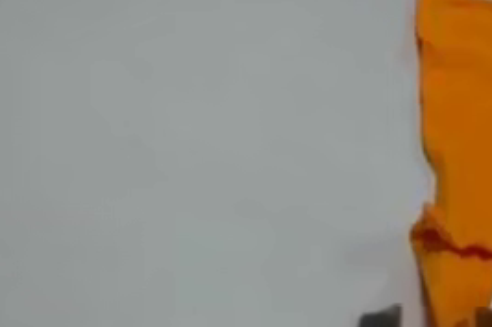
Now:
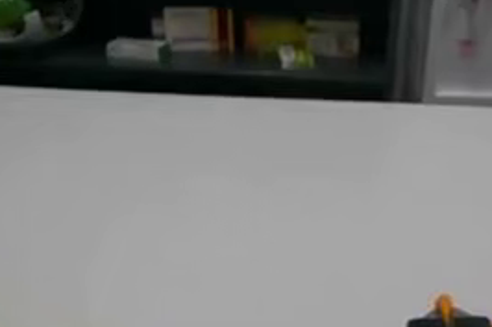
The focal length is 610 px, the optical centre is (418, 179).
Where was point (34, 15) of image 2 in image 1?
out of view
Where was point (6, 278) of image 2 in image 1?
out of view
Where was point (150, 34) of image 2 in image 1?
out of view
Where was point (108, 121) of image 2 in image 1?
out of view
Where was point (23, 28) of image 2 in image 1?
out of view
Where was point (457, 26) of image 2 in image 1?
out of view
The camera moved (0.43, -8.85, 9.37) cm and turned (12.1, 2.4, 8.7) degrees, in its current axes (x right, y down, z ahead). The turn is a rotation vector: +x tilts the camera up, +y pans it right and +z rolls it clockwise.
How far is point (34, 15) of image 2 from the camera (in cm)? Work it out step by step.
In image 1: out of view, so can't triangulate
Estimated depth ~ 139.8 cm
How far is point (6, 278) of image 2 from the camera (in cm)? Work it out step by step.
In image 1: out of view, so can't triangulate
Estimated depth ~ 34.8 cm
